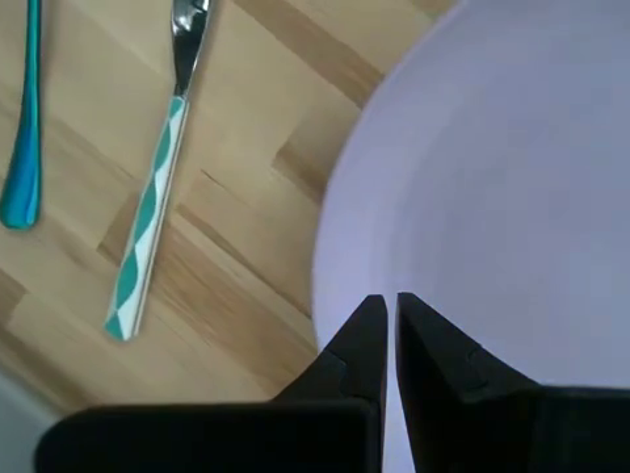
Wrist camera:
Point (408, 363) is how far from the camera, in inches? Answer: Maybe 3.1 inches.
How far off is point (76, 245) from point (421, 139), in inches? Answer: The distance is about 6.9 inches.
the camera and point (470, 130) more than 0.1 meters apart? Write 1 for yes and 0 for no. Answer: 1
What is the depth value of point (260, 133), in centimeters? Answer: Somewhere near 18.8 centimeters.
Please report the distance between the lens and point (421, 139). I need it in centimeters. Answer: Estimated at 15.8 centimeters.
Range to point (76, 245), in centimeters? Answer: The camera is 21.9 centimeters from point (76, 245).
